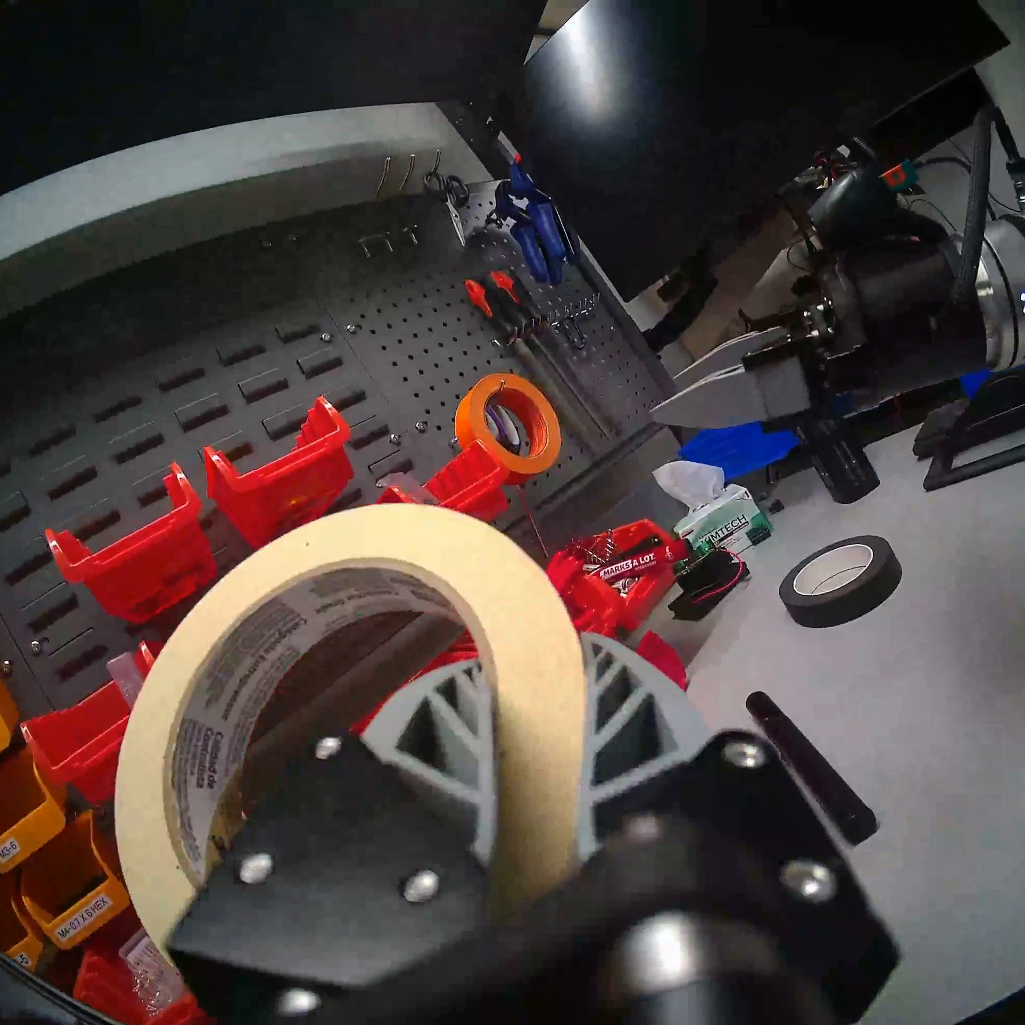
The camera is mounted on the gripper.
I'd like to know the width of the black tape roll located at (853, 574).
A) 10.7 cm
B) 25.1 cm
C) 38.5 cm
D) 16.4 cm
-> A)
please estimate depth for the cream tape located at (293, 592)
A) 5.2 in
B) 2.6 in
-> A)
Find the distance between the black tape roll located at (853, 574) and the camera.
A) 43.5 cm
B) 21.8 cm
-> A)
